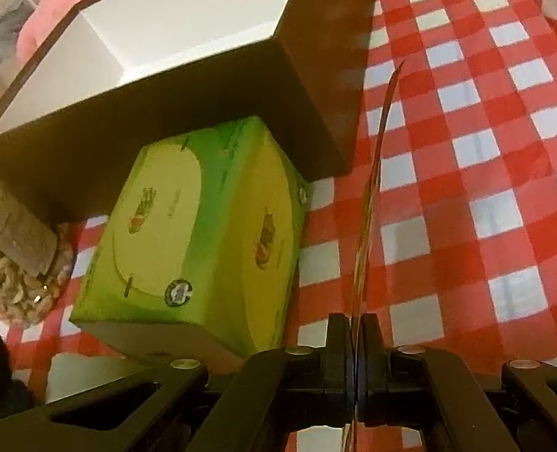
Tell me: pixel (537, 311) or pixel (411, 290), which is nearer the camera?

pixel (537, 311)

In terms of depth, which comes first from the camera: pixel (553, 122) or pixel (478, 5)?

pixel (553, 122)

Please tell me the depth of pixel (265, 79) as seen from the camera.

29.4 centimeters

